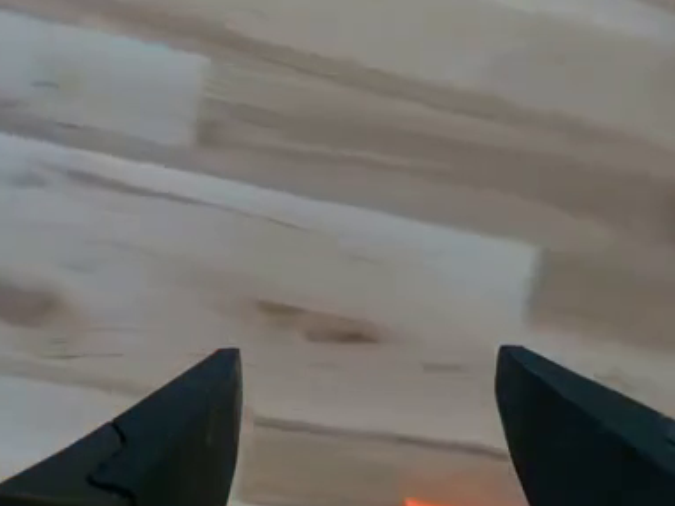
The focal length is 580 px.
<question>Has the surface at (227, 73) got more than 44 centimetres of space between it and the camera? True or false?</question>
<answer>false</answer>
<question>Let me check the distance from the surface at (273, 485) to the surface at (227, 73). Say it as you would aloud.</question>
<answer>seventeen centimetres</answer>
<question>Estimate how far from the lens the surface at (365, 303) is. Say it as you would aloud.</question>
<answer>twenty-three centimetres</answer>
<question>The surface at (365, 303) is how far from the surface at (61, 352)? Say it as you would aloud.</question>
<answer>thirteen centimetres</answer>
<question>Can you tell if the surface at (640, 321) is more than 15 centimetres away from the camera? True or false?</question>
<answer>true</answer>
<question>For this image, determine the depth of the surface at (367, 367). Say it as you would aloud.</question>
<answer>twenty-four centimetres</answer>
